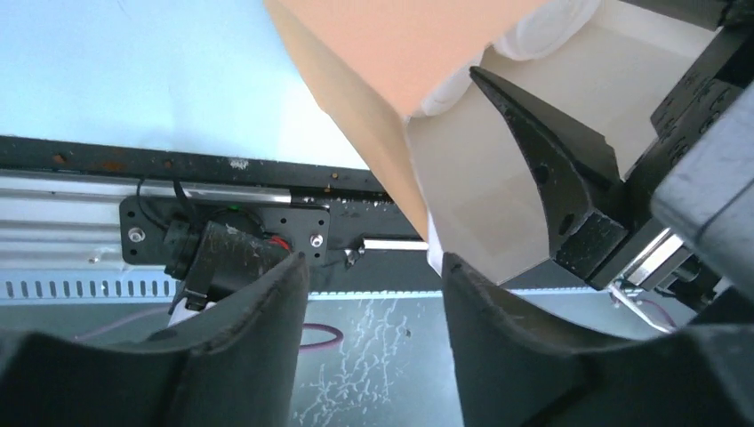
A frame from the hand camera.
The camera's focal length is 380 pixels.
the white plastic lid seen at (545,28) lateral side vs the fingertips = right
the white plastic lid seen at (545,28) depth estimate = 26.5 cm
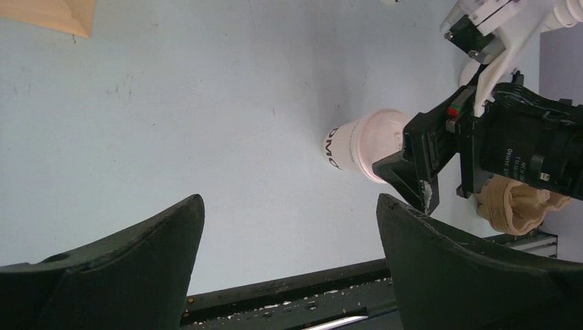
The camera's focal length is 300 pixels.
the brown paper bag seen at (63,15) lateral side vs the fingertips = left
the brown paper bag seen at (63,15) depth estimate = 27.4 cm
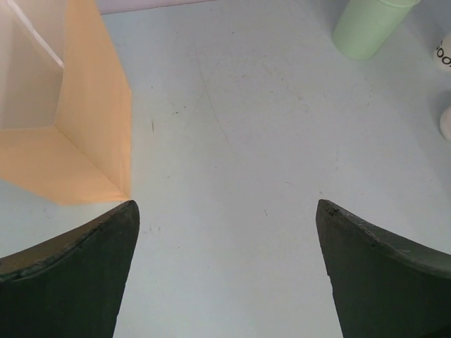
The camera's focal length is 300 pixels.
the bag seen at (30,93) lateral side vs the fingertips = left
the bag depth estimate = 41.0 cm
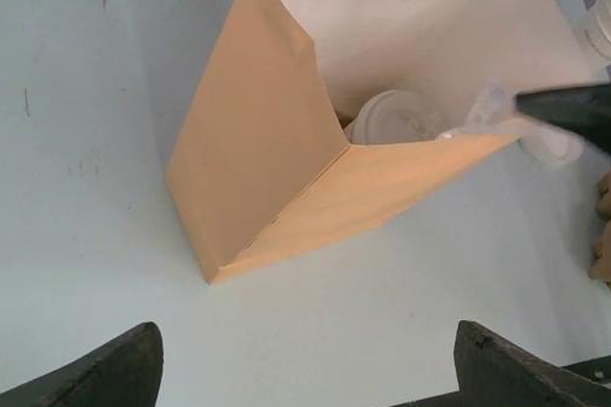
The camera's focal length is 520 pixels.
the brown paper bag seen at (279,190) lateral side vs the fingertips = left
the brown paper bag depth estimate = 30.6 cm
